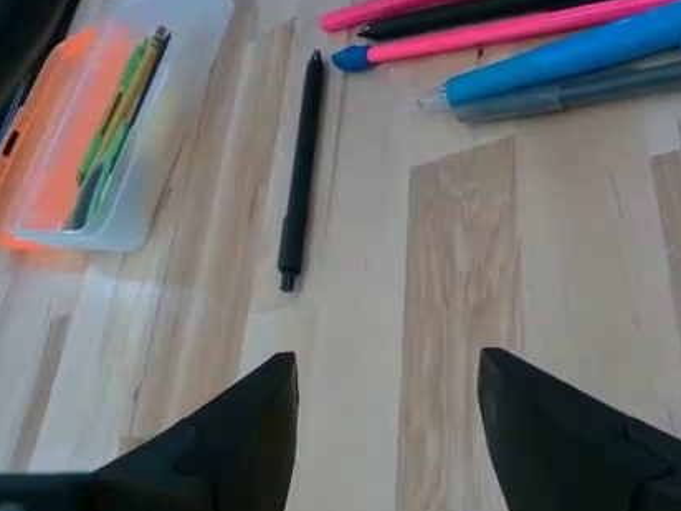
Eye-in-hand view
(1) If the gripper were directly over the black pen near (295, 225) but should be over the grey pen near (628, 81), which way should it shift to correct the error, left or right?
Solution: right
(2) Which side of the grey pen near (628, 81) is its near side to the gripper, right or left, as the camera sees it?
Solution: left
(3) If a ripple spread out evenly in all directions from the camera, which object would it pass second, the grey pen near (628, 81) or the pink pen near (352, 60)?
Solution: the pink pen
